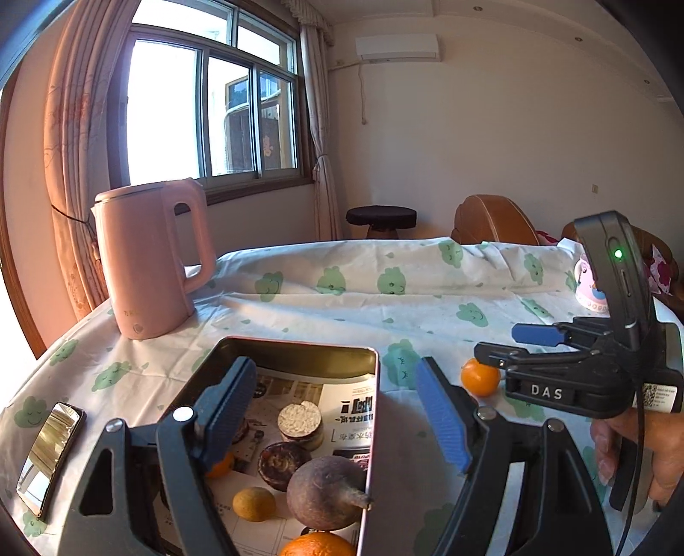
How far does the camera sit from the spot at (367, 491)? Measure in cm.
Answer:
10.5 centimetres
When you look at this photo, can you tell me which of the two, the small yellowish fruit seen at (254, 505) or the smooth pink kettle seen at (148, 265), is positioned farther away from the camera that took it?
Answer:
the smooth pink kettle
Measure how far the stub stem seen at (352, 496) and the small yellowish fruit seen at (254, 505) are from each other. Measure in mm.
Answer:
65 millimetres
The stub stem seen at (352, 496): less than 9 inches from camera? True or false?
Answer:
true
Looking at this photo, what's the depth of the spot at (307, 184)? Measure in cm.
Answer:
213.7 centimetres
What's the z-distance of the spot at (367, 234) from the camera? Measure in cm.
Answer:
217.7 centimetres
